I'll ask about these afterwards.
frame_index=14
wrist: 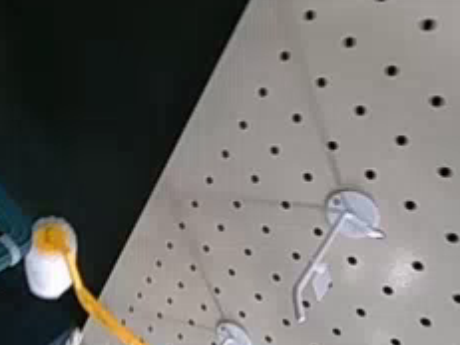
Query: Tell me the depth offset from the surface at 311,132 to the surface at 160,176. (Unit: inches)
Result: 4.3in
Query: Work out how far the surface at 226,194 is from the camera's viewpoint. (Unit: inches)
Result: 13.3in
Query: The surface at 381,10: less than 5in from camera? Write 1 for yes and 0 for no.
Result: 0
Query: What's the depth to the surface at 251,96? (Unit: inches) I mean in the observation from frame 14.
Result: 11.7in
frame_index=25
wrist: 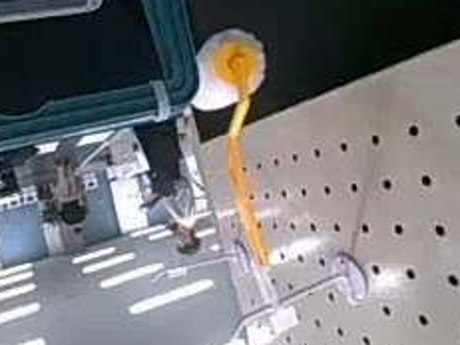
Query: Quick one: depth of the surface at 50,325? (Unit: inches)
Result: 151.3in
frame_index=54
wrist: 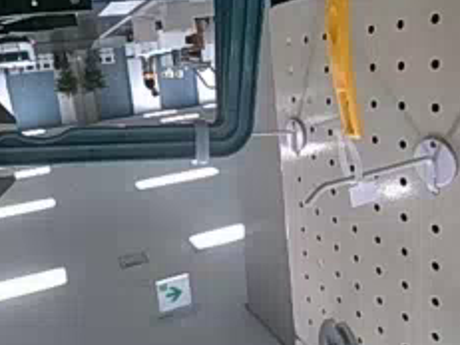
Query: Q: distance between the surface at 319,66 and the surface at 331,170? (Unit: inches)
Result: 3.8in
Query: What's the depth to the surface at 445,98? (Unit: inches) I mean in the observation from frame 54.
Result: 11.4in
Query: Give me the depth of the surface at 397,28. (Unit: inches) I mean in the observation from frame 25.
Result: 10.5in
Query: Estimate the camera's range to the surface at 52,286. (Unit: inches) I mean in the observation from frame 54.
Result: 105.2in
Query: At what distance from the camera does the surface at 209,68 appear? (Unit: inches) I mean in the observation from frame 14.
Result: 12.7in
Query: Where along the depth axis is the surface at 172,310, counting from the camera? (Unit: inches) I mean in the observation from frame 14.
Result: 16.6in
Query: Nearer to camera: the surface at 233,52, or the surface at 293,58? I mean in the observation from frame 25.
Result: The surface at 233,52
